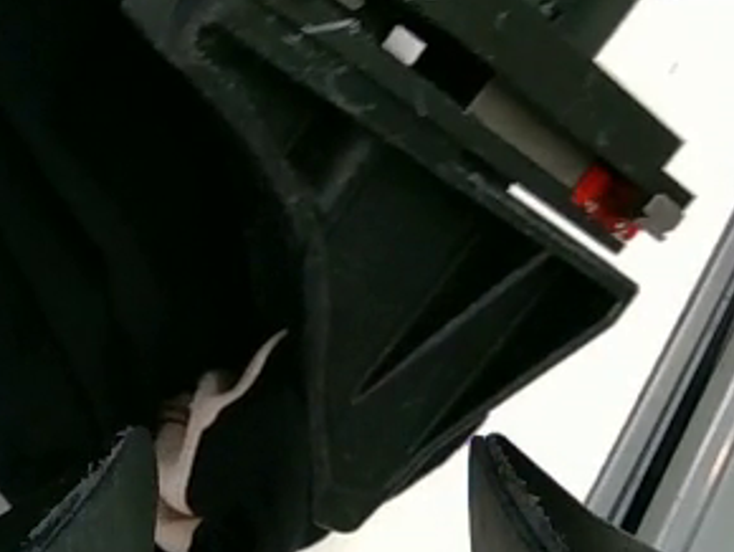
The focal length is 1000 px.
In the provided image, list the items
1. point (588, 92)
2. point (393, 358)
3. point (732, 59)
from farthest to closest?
point (732, 59)
point (393, 358)
point (588, 92)

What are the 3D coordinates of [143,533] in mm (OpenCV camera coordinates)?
(-31, 36, 136)

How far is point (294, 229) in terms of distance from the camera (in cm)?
15.2

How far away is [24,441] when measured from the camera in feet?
0.60

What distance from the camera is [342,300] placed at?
0.16 metres

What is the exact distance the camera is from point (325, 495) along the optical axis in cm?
18.6

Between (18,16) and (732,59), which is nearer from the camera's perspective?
(18,16)

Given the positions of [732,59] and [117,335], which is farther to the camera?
[732,59]

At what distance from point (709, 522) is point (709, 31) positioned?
16.7 centimetres

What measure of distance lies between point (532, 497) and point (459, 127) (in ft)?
0.19

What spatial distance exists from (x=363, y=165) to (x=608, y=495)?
0.20 m

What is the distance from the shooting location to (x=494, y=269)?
0.17 m

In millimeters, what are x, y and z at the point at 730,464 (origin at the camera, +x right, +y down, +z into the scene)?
(128, 67, 350)

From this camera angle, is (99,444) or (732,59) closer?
(99,444)

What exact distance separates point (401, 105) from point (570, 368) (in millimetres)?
167

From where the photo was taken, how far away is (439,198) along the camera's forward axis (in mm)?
162

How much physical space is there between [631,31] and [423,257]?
176mm

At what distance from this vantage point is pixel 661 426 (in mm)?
332

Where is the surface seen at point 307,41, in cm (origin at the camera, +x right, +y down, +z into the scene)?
(-0.8, -3.0, 13.2)

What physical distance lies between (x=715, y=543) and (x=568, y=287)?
0.679 feet

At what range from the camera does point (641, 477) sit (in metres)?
0.33

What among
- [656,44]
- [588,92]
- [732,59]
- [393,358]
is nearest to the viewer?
[588,92]

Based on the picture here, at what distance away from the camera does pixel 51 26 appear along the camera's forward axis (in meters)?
0.19
